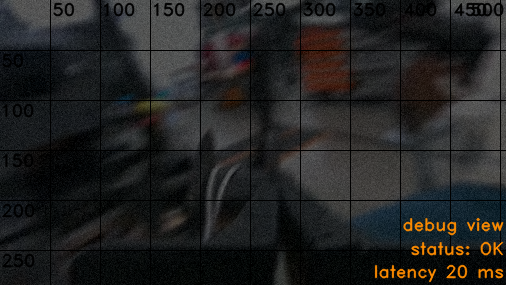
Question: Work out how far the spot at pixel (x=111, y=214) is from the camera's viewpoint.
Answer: 18 cm

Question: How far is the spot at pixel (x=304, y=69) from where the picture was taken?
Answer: 395 cm

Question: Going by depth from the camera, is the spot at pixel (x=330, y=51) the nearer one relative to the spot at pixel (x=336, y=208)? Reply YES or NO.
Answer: NO

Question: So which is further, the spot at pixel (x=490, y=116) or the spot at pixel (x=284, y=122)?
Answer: the spot at pixel (x=284, y=122)

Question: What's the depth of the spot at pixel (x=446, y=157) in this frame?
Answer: 190 cm

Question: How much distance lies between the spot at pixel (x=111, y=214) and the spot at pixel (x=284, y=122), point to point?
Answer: 352 cm

